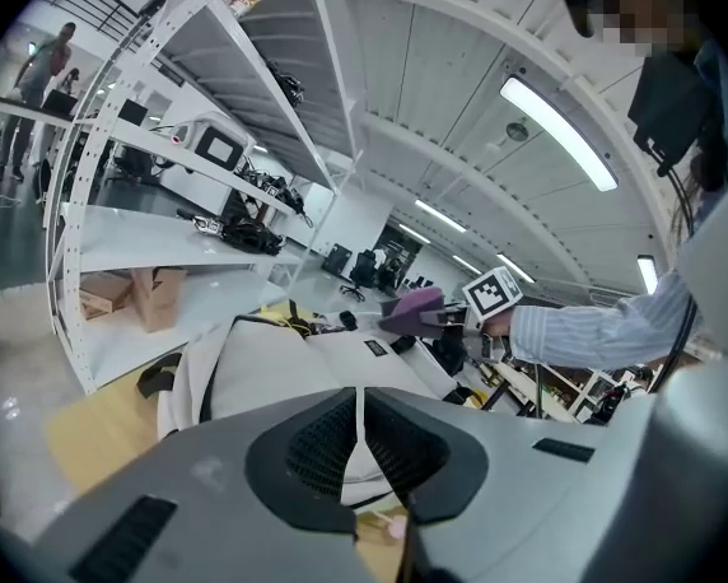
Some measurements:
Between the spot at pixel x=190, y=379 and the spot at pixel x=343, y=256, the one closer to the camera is the spot at pixel x=190, y=379.
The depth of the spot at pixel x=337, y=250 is 5.5 metres.
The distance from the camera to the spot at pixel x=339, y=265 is 5.6 metres.
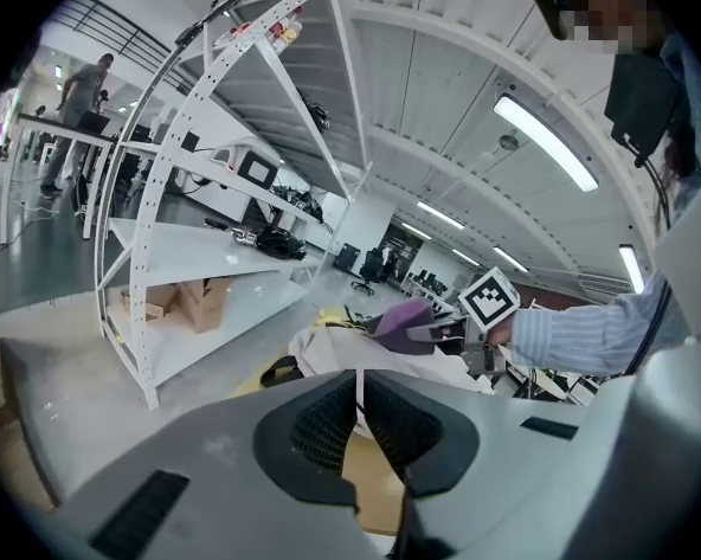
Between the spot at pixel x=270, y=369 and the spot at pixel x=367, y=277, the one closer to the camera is the spot at pixel x=270, y=369.
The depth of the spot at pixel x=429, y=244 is 4.9 metres.
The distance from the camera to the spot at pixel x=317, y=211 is 1.9 metres.
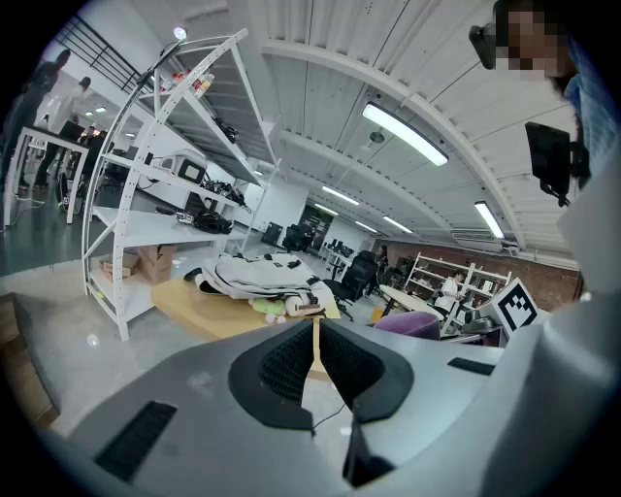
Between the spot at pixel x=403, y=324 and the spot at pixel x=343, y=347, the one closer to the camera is the spot at pixel x=343, y=347.
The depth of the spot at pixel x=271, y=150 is 1.7 metres.
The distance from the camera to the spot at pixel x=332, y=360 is 0.1 metres.
